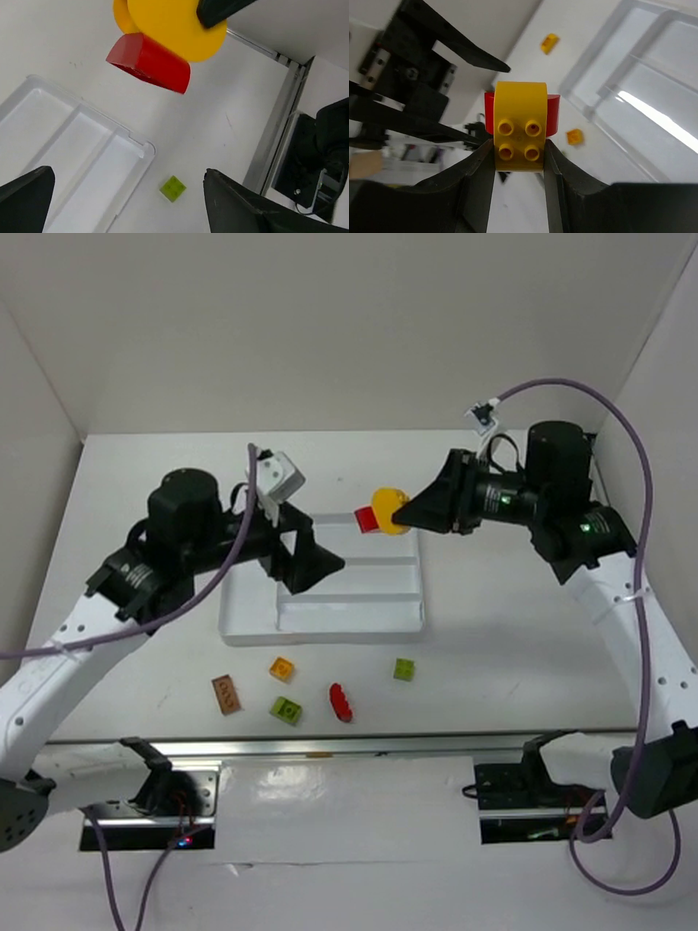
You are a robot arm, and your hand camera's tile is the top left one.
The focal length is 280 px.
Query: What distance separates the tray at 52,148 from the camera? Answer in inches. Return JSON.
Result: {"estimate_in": 18.9}
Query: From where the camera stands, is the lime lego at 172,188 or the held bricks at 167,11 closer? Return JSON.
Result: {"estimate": "held bricks"}
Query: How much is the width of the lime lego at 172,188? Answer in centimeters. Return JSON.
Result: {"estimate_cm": 3.7}
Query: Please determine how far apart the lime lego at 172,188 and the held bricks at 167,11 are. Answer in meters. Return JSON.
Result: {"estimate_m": 0.363}
